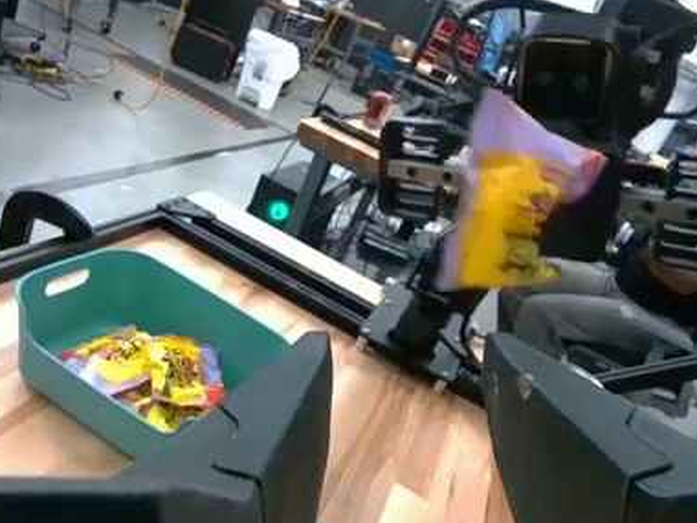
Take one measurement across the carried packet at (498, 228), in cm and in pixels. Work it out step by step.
Real size ≈ 6.9 cm
Edge pixels: (473, 287), (543, 130)
Size in pixels = √((543 − 473)² + (287 − 130)²) = 172 px
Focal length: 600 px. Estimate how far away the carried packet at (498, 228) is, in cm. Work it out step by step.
Depth = focal length × real size ÷ size in pixels = 600 × 6.9 ÷ 172 = 24.1 cm
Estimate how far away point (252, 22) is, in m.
5.280
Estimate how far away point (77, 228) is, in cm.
64.6
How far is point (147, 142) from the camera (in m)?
3.714
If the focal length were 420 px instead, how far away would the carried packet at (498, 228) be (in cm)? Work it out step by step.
Depth = focal length × real size ÷ size in pixels = 420 × 6.9 ÷ 172 = 16.8 cm
